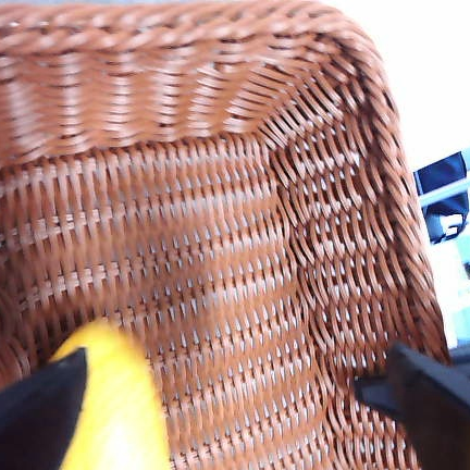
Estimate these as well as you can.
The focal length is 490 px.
Please say if the basket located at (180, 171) is on the left or right of the tool.
left

how far in front of the tool tip is the basket, along the approach
No need to be exact.
13 centimetres

What vertical offset, in the gripper frame, lies between the basket and the gripper's approach axis? No need to be exact.
up 3 centimetres

